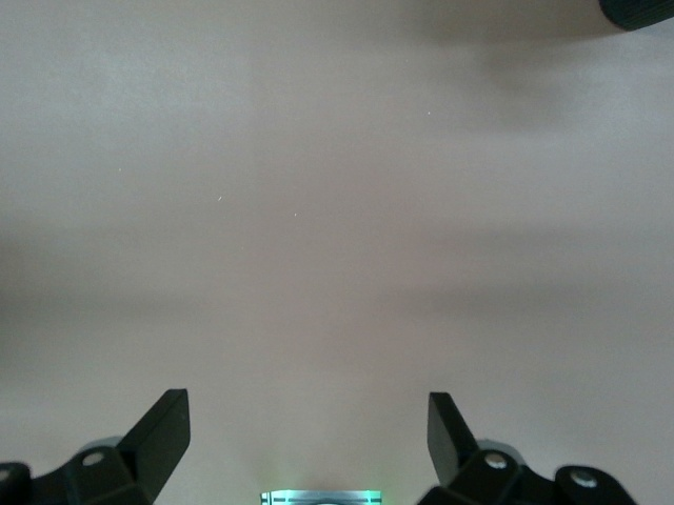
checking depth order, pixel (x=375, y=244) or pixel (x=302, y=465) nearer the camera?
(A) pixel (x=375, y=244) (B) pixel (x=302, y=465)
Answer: A
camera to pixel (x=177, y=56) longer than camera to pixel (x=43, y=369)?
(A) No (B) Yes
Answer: A
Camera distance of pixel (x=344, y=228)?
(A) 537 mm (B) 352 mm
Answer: A
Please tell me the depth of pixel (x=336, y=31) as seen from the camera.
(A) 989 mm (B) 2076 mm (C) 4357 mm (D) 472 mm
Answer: D
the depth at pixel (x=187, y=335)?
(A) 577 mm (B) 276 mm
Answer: A
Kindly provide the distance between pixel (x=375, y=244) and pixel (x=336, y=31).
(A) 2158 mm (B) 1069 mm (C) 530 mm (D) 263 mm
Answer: D
